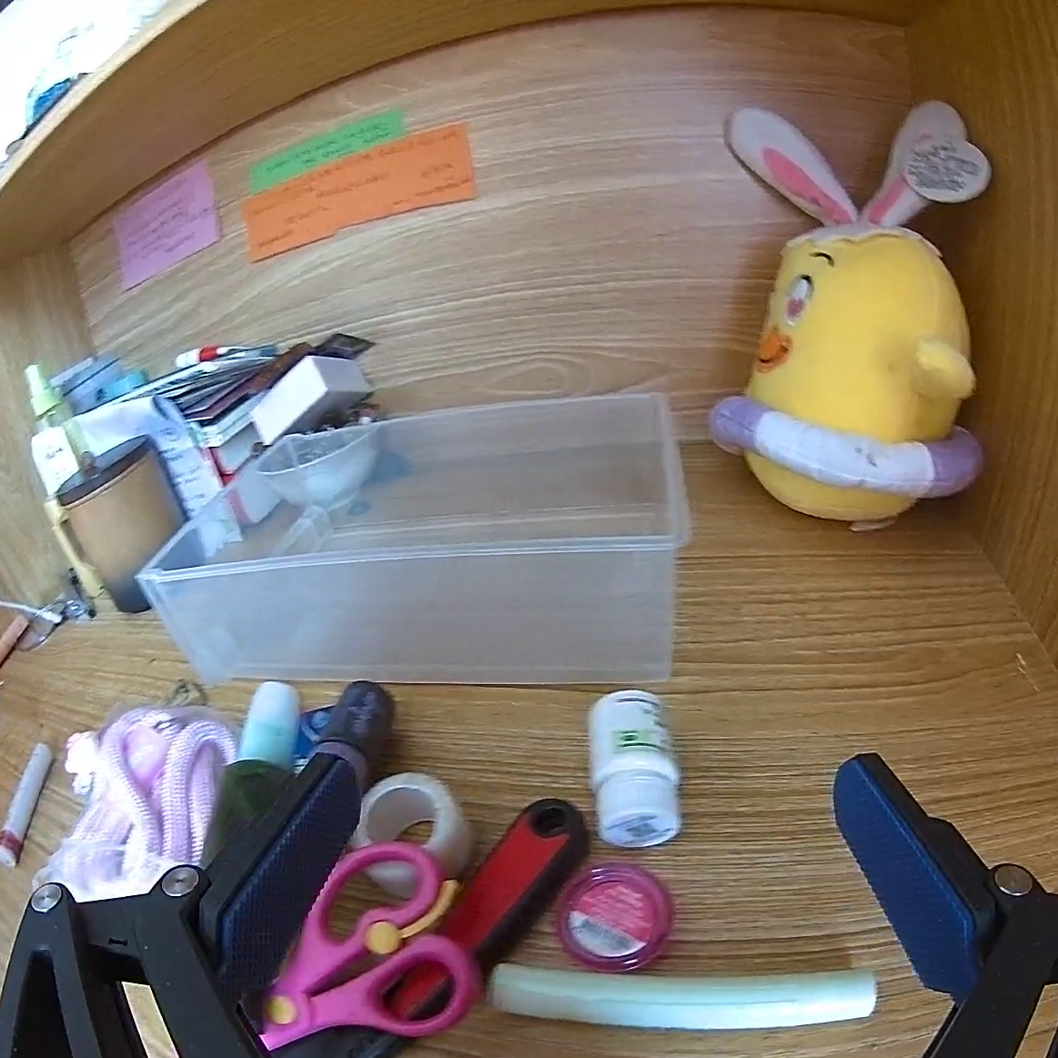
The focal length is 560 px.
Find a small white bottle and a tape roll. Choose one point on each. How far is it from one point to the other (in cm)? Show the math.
Small white bottle: at (633, 774), depth ≈ 17.0 cm
Tape roll: at (417, 819), depth ≈ 18.4 cm
Offset in the image plane ≈ 7.9 cm
Depth offset = 18.4 - 17.0 = 1.4 cm
Distance = √(offset in the image plane² + depth offset²) = √(7.9² + 1.4²) = 8.0 cm
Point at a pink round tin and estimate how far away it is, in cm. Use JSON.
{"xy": [616, 915], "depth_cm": 14.7}
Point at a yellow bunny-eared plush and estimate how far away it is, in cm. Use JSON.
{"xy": [862, 383], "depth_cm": 23.1}
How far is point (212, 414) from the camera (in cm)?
32.1
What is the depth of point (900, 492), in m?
0.229
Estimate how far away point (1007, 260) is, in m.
0.196
